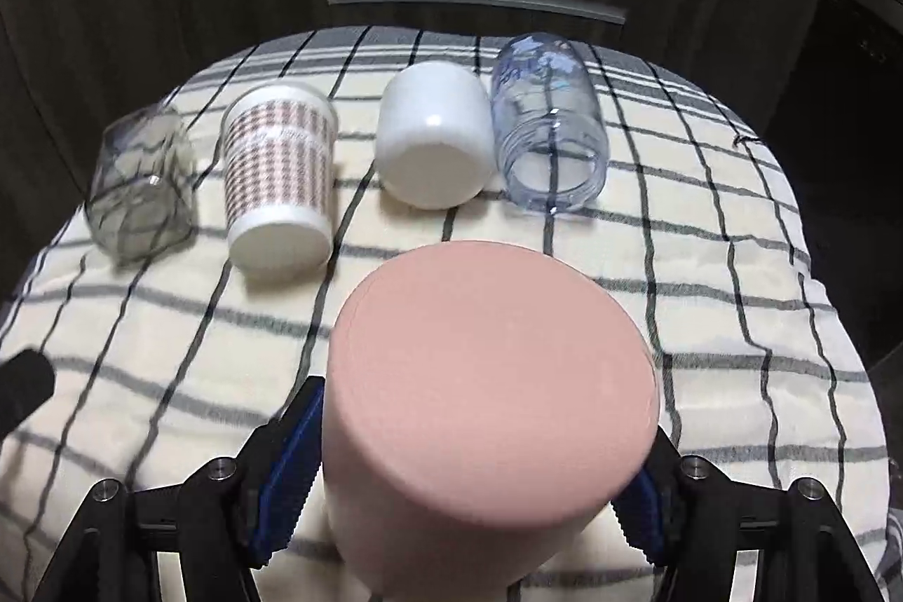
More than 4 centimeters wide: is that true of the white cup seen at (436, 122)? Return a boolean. true
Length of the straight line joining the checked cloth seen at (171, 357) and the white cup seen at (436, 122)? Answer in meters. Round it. 0.18 meters
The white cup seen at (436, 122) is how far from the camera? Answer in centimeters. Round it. 20 centimeters
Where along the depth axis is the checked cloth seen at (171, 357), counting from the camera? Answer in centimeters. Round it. 18 centimeters
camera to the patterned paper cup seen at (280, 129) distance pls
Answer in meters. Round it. 0.19 meters
